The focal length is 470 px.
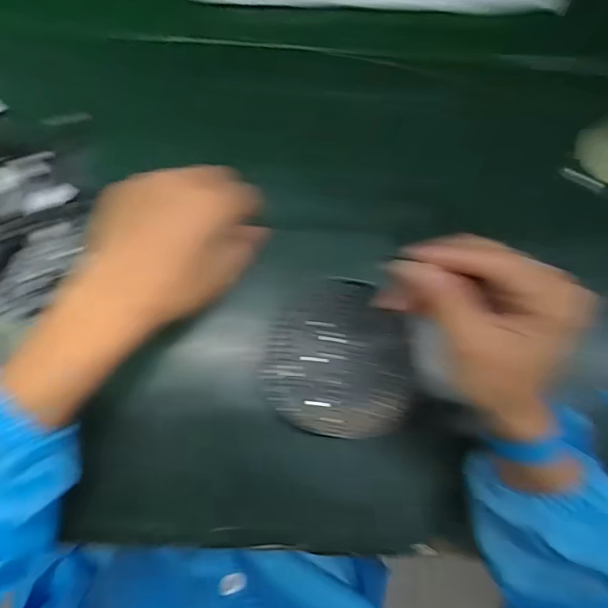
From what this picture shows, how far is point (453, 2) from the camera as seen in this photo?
0.43 m

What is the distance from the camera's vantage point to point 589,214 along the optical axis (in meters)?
0.46

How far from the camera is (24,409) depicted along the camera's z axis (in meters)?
0.21

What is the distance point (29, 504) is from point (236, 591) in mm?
202

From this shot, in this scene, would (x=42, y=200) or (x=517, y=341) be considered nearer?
(x=517, y=341)

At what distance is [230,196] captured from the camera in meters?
0.27

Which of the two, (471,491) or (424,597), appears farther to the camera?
(424,597)

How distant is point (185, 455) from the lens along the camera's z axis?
1.081 ft

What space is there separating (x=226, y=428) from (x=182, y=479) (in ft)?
0.17

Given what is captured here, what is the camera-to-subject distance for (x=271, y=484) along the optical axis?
33.7 cm

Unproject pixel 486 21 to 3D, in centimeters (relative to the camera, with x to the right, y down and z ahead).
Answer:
(13.7, -21.9, 43.2)

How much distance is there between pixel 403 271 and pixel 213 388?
0.16 m

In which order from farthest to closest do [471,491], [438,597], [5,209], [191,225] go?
[438,597] → [471,491] → [5,209] → [191,225]

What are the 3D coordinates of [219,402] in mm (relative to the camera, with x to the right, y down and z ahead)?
(-65, 76, 339)

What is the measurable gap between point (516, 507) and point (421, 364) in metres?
0.11

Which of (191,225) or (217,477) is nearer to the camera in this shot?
(191,225)

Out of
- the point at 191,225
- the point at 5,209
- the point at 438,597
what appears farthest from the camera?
the point at 438,597

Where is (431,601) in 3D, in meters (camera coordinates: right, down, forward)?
(0.135, 0.324, 0.498)

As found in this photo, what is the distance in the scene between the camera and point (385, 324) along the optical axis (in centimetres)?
38.6

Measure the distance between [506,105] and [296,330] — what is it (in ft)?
0.68

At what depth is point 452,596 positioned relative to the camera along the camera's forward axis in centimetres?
47.9

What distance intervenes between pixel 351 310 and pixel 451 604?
34.6 centimetres

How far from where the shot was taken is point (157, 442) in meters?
0.33
